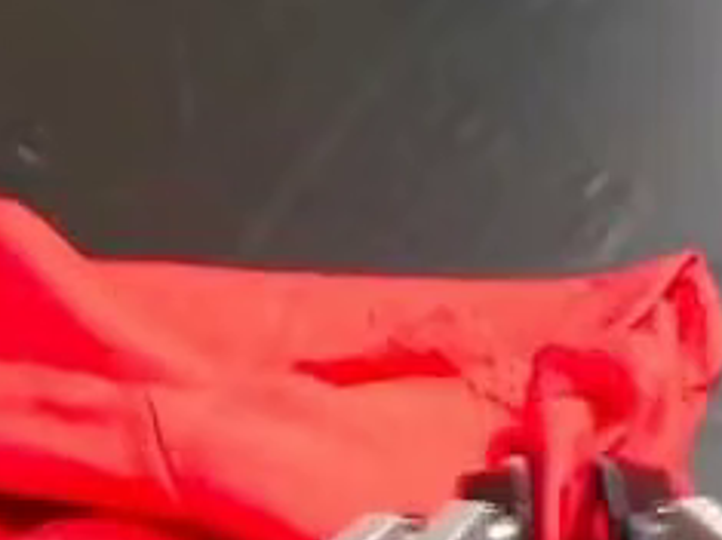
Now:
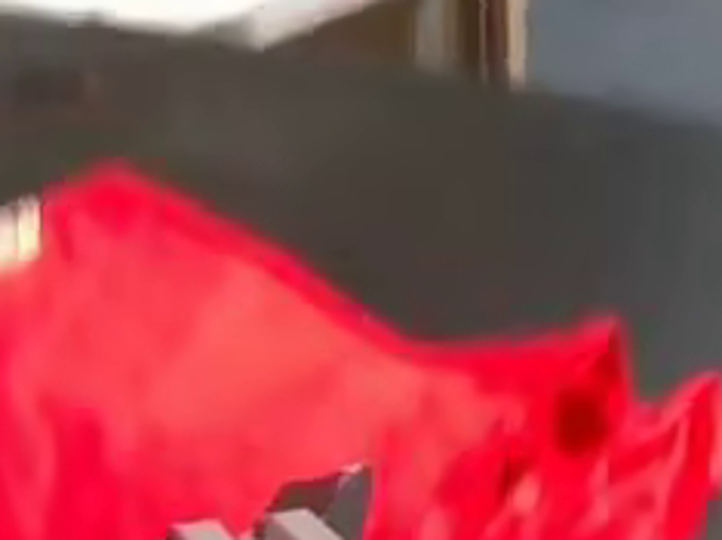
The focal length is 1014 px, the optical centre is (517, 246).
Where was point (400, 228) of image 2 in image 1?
[44, 1]
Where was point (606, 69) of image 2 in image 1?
out of view
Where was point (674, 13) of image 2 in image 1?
out of view
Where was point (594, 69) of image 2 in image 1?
out of view
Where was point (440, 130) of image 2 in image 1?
out of view
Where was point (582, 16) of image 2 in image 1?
out of view
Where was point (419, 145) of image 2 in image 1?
out of view
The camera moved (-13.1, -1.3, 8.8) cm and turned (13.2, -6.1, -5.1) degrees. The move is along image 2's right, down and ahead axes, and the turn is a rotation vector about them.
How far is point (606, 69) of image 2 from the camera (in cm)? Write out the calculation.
Same point in image 1: out of view, so can't triangulate
Depth by eye ≈ 349.1 cm
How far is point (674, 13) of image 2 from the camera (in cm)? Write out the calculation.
Same point in image 1: out of view, so can't triangulate
Depth by eye ≈ 416.1 cm
